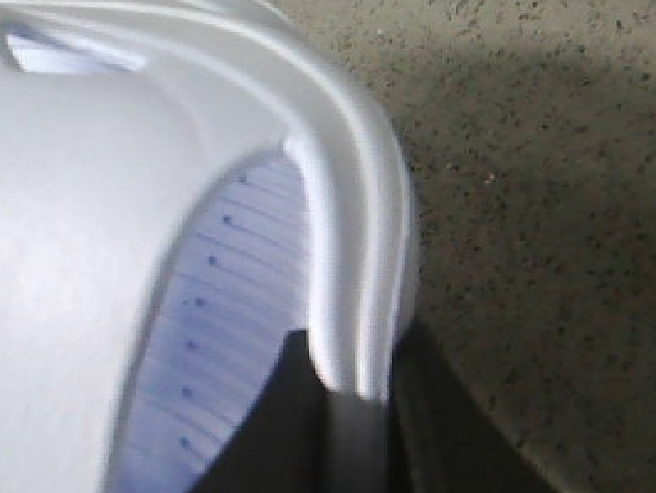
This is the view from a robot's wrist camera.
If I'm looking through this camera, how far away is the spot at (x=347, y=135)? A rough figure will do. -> Depth: 5 inches.
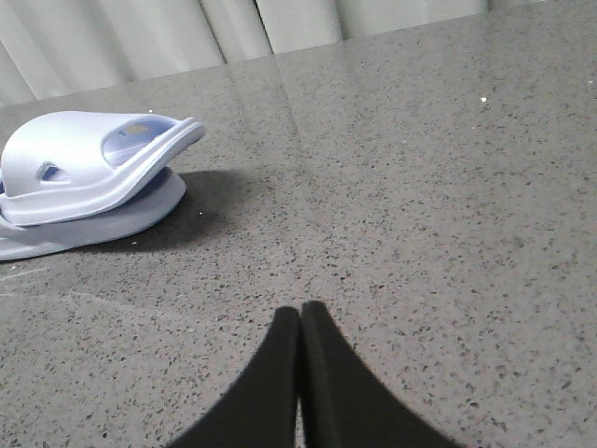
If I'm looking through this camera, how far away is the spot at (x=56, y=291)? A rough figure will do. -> Depth: 13 inches.
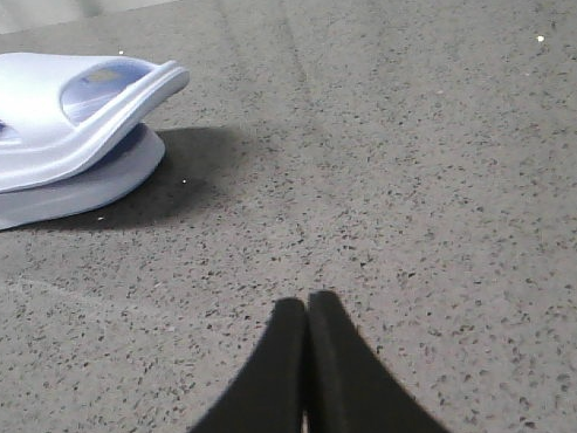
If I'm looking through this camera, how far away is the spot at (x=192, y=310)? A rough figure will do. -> Depth: 10 inches.
